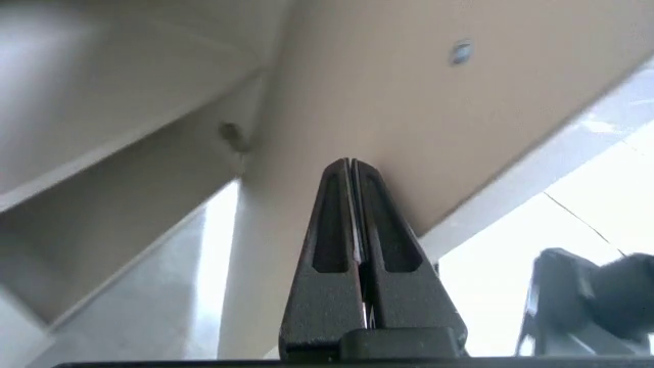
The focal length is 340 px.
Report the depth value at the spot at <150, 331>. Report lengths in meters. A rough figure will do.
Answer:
0.60 meters.
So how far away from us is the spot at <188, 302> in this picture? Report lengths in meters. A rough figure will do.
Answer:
0.66 meters.
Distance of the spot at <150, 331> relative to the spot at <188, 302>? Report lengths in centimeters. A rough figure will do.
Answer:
8 centimeters.
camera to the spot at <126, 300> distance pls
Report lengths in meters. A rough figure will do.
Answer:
0.60 meters.
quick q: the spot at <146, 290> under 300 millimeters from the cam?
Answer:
No.
